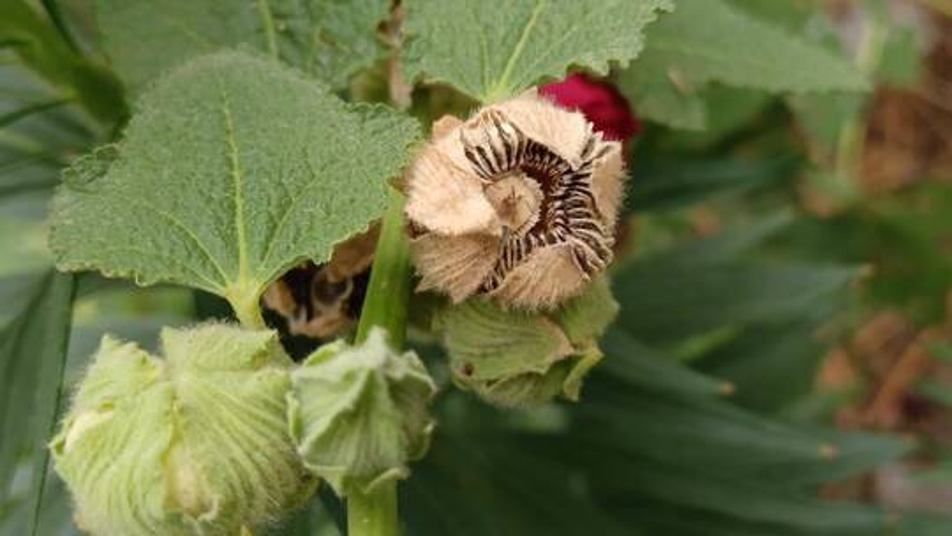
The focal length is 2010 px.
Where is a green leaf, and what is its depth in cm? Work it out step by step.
Position in the image: (230, 180)
Endpoints: (53, 230), (416, 131)
Apparent size = sqrt((416 - 53)^2 + (230 - 131)^2) = 376 px
Real size: about 4.6 cm
Depth = focal length * real size / apparent size = 2010 * 4.6 / 376 = 24.6 cm
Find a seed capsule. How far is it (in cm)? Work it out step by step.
Position in the image: (513, 203)
Endpoints: (415, 254), (621, 150)
Apparent size = sqrt((621 - 415)^2 + (254 - 150)^2) = 231 px
Real size: about 2.7 cm
Depth = focal length * real size / apparent size = 2010 * 2.7 / 231 = 23.5 cm
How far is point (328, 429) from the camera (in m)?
0.215
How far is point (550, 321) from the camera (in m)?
0.246
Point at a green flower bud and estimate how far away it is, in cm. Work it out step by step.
Position in the image: (526, 346)
Endpoints: (450, 360), (610, 323)
Apparent size = sqrt((610 - 450)^2 + (360 - 323)^2) = 164 px
Real size: about 2.0 cm
Depth = focal length * real size / apparent size = 2010 * 2.0 / 164 = 24.5 cm
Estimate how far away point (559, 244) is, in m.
0.235
